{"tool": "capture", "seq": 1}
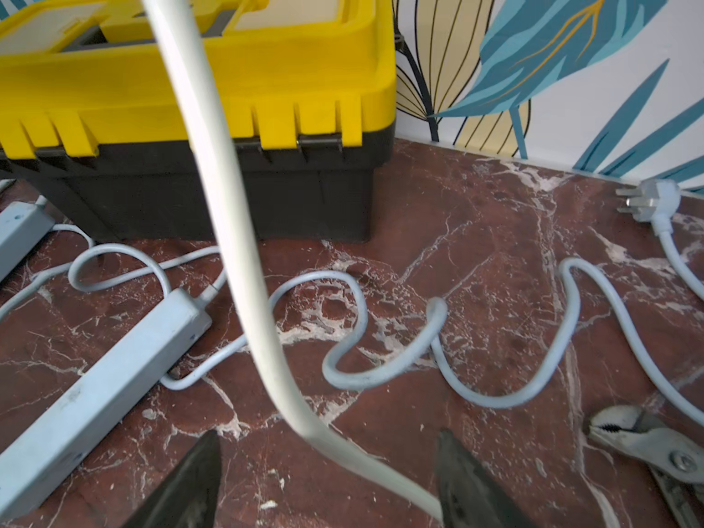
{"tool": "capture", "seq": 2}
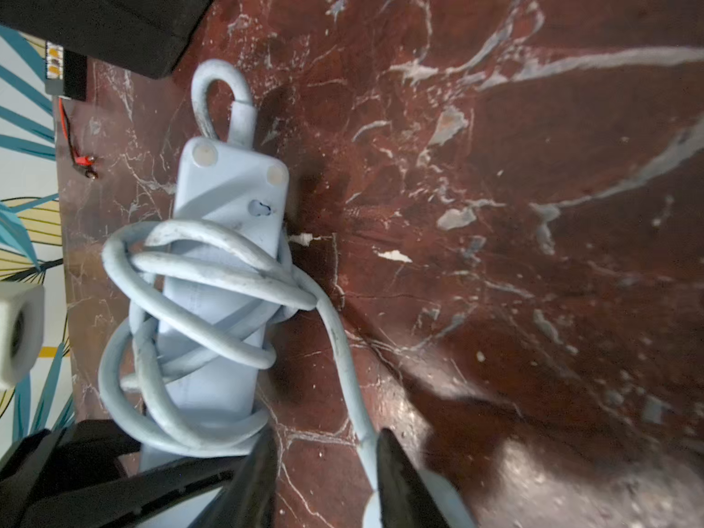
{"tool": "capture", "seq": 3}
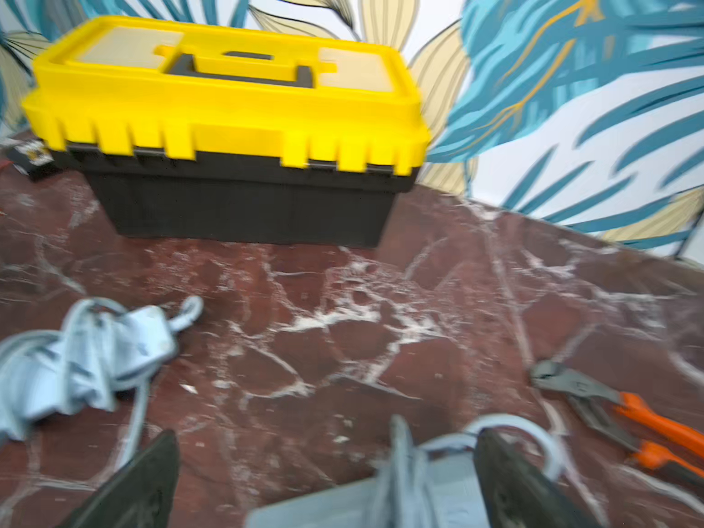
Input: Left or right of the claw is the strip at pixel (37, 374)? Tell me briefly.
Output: My answer: left.
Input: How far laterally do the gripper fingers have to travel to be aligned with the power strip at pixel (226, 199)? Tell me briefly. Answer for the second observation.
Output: Estimate: 4.0 centimeters to the left.
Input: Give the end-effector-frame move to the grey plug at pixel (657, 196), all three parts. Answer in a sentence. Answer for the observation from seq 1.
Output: Go 29.6 centimeters to the right, 2.0 centimeters up and 21.2 centimeters forward.
